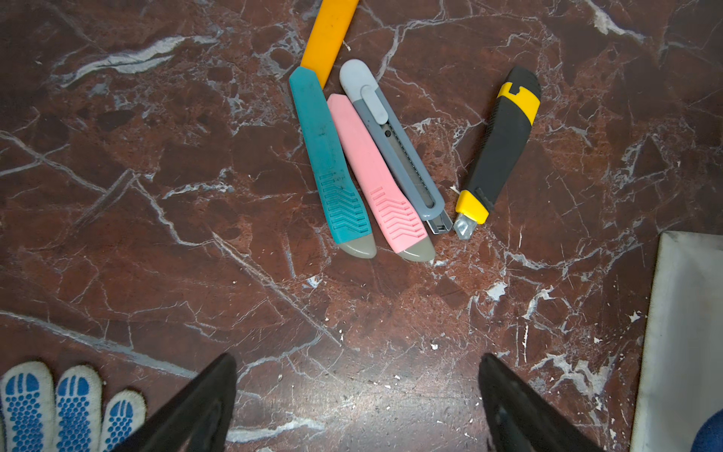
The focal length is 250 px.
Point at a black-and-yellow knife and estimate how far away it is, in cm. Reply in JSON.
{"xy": [518, 98], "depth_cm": 23.2}
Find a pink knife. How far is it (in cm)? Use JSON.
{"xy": [395, 214], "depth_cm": 21.8}
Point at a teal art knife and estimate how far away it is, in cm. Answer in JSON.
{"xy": [345, 211], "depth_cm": 21.1}
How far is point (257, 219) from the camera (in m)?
0.22
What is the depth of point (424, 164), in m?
0.24
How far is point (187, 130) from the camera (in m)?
0.21
